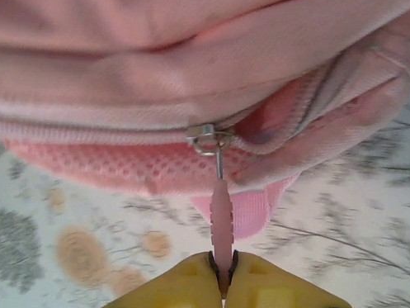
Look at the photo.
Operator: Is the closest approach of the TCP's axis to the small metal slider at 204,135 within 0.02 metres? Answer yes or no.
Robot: no
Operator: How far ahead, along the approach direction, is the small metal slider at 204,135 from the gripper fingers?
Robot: 16 millimetres
